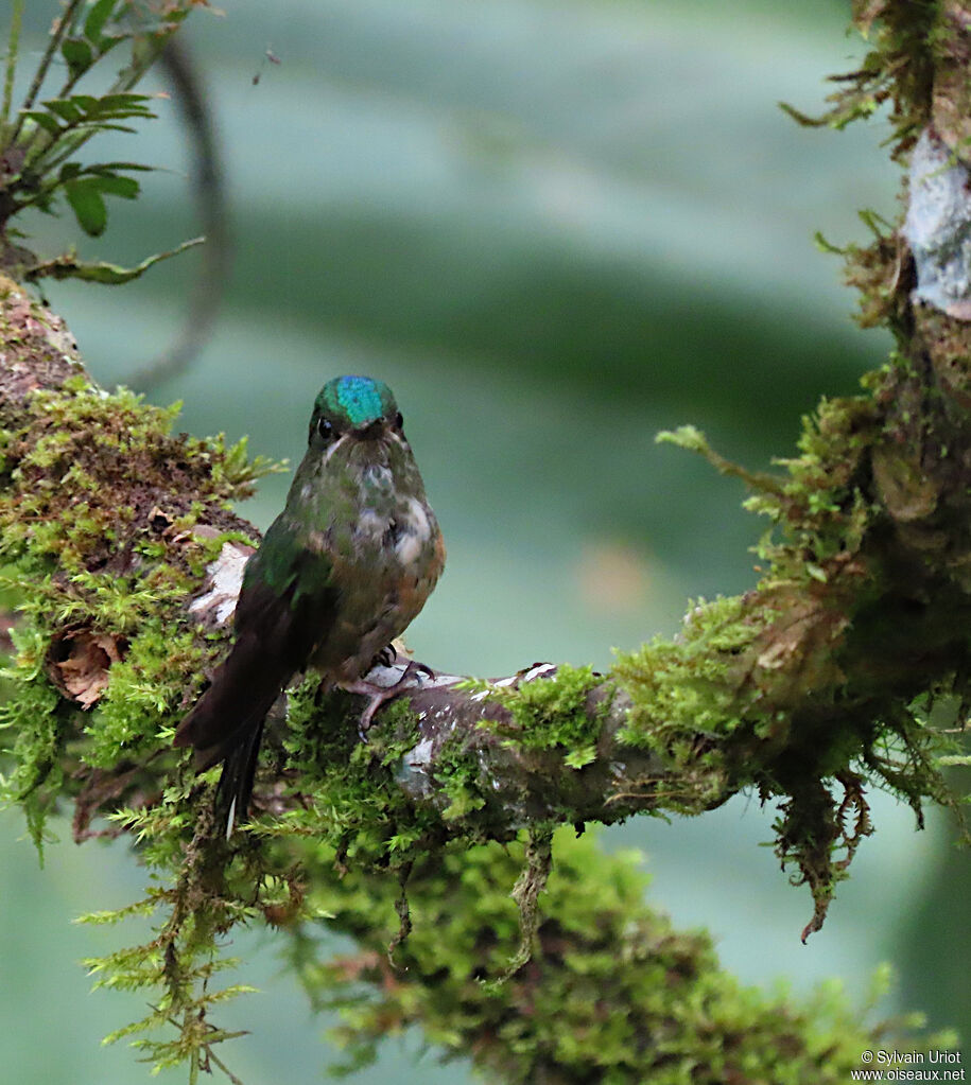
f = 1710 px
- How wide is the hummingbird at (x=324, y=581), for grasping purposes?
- That'd be about 1.1 inches.
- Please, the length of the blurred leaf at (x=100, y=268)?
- close to 1.6 inches
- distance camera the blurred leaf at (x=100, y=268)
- Approximately 14.4 inches.
